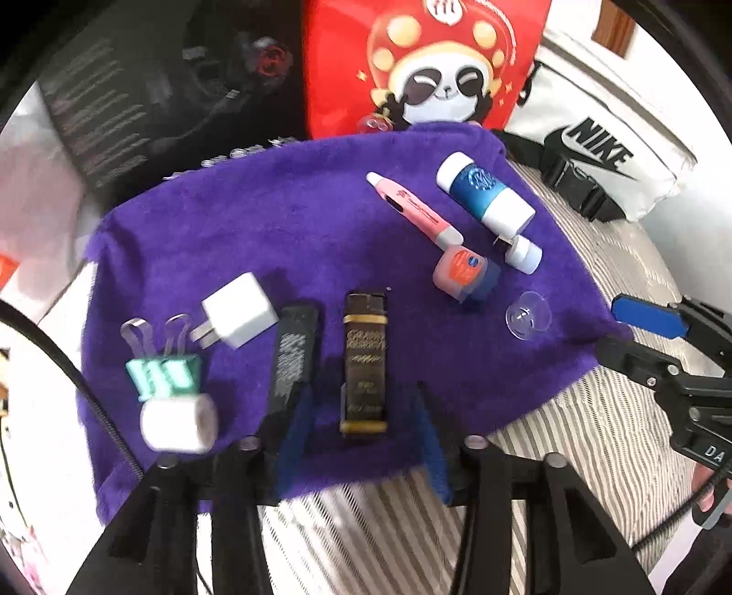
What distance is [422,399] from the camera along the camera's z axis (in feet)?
0.333

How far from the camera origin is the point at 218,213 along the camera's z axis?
17.8cm

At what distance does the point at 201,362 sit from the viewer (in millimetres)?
141

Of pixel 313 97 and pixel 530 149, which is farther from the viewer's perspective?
pixel 530 149

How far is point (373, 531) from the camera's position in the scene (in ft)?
0.382

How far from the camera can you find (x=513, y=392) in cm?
13.6

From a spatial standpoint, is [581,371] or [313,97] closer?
[581,371]

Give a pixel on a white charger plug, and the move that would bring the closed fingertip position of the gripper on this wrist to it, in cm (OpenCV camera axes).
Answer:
(239, 309), offset (-5.9, -3.9, -0.3)

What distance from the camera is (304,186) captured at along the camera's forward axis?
0.193 m

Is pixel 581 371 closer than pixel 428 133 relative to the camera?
Yes

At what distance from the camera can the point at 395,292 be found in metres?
0.167

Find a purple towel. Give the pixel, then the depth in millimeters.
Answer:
(283, 229), 181 millimeters

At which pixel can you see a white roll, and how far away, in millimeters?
(179, 424), 103 millimeters

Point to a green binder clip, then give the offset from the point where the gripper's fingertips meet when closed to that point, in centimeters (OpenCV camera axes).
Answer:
[162,371], offset (-10.4, -0.7, -1.2)

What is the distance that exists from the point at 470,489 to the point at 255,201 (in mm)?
211

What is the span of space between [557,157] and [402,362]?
0.939ft

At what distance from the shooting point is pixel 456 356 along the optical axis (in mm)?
154

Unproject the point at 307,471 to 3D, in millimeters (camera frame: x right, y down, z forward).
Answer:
(-27, 76, 123)

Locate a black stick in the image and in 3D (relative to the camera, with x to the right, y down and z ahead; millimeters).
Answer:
(293, 352), at (-34, 17, 137)

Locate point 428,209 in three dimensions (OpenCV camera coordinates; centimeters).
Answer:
(4.7, -7.5, 18.2)

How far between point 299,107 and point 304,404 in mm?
224

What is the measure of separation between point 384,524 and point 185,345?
0.152 m
